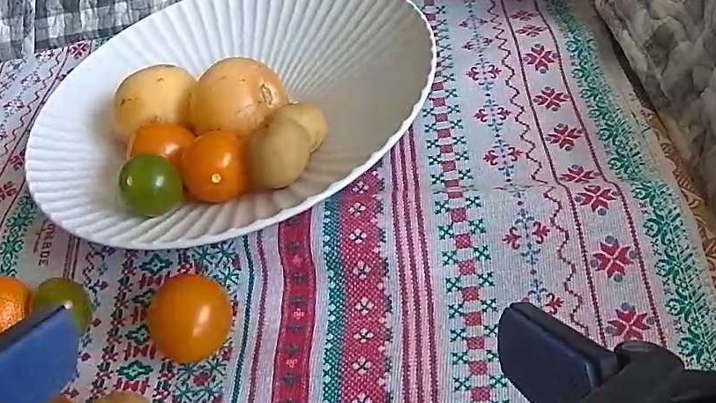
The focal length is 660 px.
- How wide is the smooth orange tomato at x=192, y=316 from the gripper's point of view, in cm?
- ~3.3cm
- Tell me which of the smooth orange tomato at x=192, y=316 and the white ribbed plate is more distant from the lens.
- the white ribbed plate
